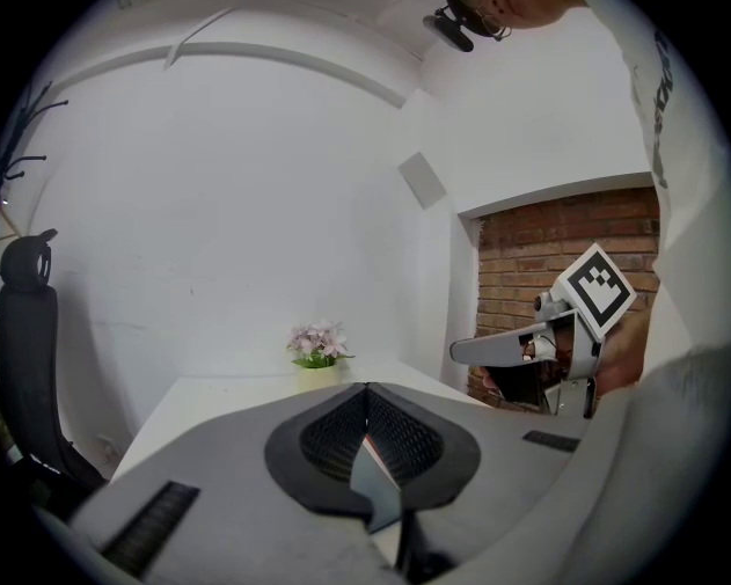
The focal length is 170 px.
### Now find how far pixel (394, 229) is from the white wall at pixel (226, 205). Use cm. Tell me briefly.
distance from the white wall at pixel (226, 205) to pixel (394, 229) is roughly 62.4 centimetres

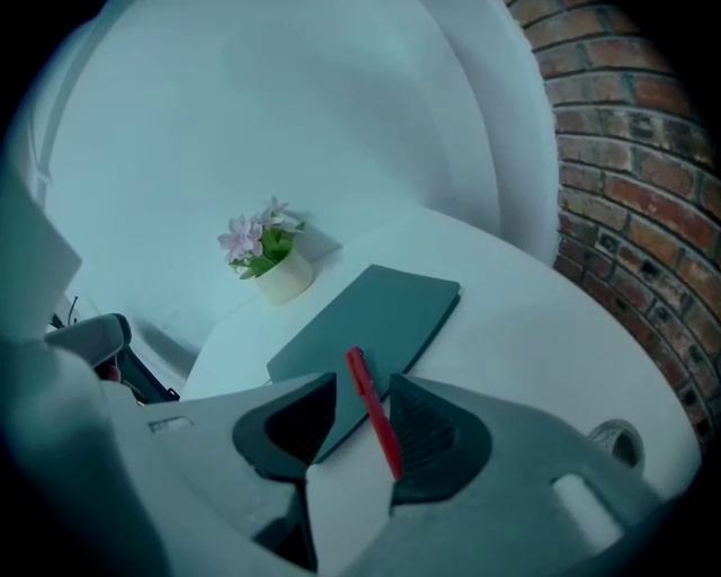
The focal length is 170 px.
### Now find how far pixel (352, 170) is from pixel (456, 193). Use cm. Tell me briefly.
distance from pixel (456, 193) to pixel (352, 170) is roughly 28.0 centimetres

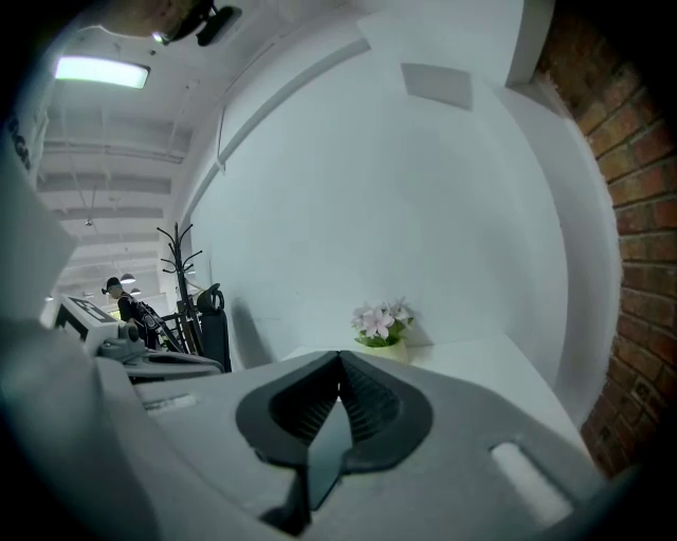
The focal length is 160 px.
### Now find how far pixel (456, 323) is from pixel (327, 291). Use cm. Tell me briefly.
distance from pixel (327, 291) to pixel (456, 323) is roughly 47.1 centimetres

